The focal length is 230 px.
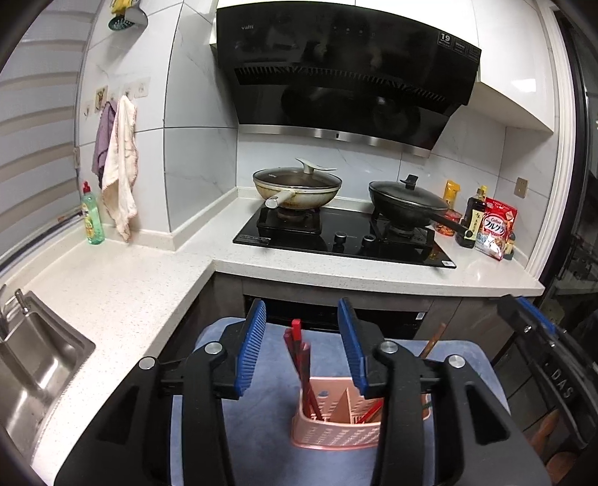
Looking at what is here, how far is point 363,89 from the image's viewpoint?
0.718 meters

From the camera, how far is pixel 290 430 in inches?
11.14

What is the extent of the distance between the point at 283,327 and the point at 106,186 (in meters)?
0.613

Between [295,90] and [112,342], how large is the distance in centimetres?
96.9

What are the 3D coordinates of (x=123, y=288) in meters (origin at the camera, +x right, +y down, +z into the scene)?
(-0.435, 0.112, 0.446)

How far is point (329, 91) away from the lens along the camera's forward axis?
0.754 meters

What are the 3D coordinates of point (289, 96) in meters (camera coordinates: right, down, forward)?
(-0.038, -0.583, 0.789)

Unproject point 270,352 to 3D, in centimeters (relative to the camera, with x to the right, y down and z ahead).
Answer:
(-5.8, 22.1, 43.1)

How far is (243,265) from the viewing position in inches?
24.23

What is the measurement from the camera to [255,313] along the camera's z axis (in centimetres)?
10.6

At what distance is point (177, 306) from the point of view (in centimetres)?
43.6

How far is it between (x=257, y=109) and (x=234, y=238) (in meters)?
0.564

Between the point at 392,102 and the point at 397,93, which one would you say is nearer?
the point at 397,93

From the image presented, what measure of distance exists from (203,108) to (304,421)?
85.3 centimetres

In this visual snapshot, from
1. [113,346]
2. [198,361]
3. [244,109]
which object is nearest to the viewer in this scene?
[198,361]

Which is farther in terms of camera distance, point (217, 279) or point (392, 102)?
point (392, 102)

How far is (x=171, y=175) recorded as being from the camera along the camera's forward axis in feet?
1.855

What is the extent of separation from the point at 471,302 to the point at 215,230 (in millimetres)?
938

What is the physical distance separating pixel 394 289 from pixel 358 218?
45.6 centimetres

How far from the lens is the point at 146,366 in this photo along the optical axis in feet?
0.204

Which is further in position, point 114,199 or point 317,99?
point 317,99

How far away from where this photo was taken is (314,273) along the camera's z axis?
0.605 metres

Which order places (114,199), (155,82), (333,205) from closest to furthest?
(155,82) < (114,199) < (333,205)
